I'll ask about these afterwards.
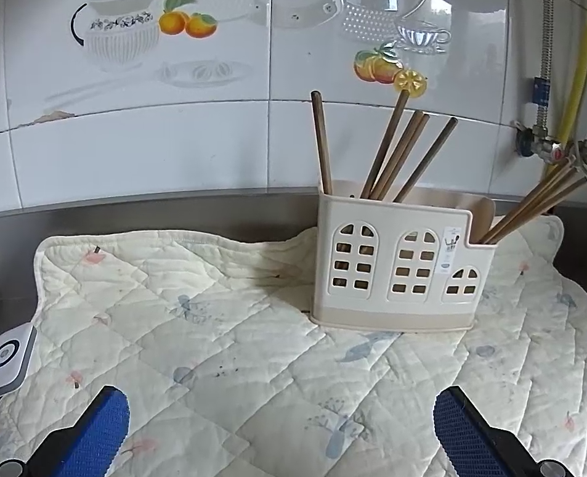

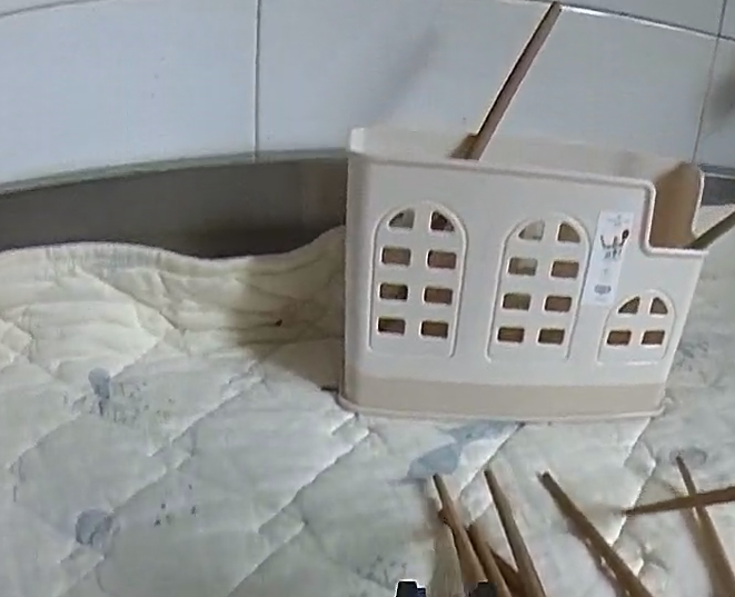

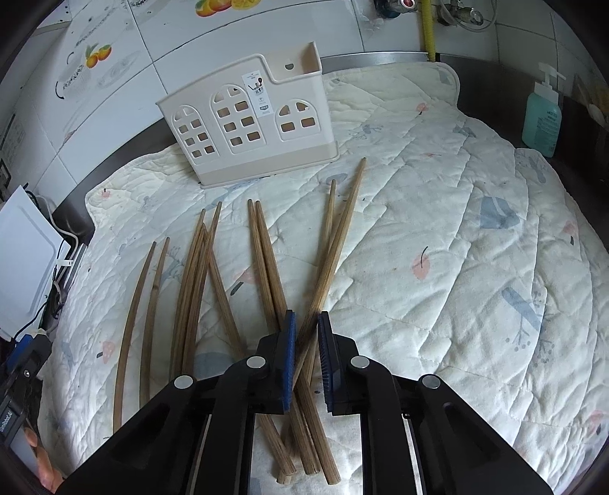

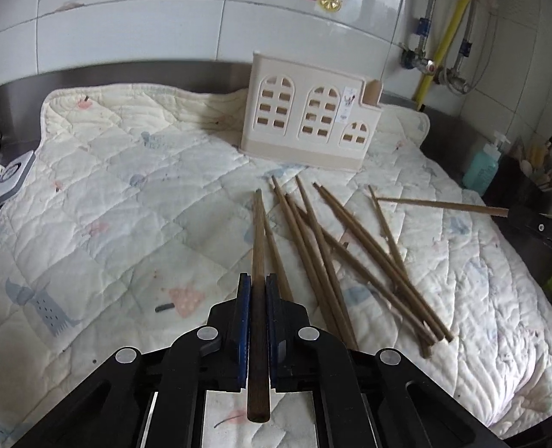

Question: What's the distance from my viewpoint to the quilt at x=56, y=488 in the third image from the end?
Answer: 30.7 cm

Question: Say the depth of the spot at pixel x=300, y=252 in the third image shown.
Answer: 17.8 cm

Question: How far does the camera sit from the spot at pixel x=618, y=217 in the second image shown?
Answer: 32.0 cm

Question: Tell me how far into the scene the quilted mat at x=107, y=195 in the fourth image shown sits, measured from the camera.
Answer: 24.2 cm

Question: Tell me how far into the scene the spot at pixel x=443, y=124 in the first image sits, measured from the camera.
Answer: 46.9 cm

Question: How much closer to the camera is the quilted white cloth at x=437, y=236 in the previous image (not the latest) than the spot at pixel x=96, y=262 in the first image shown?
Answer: 26.2 cm

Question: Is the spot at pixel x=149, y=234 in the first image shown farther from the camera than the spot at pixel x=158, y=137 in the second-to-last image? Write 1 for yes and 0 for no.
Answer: 1

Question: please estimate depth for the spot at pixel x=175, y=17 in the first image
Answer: 36.1 cm

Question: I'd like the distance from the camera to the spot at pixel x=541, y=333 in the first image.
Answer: 38.6 cm

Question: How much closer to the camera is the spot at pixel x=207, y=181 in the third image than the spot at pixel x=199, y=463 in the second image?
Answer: 4.3 cm

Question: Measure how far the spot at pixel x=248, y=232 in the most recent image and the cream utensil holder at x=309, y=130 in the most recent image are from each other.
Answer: 17.8 cm

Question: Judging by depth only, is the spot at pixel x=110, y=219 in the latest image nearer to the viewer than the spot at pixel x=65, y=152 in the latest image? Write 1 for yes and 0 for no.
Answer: 1

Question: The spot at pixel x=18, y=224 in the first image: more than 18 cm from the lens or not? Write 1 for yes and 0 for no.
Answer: 1

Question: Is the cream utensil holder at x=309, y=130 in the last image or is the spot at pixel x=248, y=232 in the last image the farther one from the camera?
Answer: the cream utensil holder at x=309, y=130 in the last image

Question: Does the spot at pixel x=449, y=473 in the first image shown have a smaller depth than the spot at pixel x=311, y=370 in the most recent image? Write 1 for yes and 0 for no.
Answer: 0

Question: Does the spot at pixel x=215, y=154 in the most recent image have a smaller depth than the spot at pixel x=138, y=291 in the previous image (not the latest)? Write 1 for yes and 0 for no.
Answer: 0

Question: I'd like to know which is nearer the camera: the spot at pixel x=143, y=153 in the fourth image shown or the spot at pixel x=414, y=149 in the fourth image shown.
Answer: the spot at pixel x=143, y=153 in the fourth image shown

